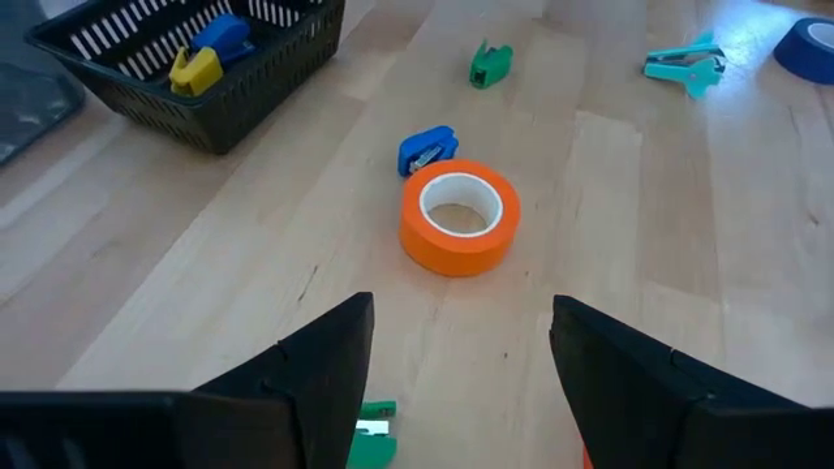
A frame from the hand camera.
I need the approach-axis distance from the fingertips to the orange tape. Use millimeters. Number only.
137
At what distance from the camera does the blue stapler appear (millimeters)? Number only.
251
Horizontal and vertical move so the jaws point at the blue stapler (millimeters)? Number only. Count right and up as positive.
(-7, +21)
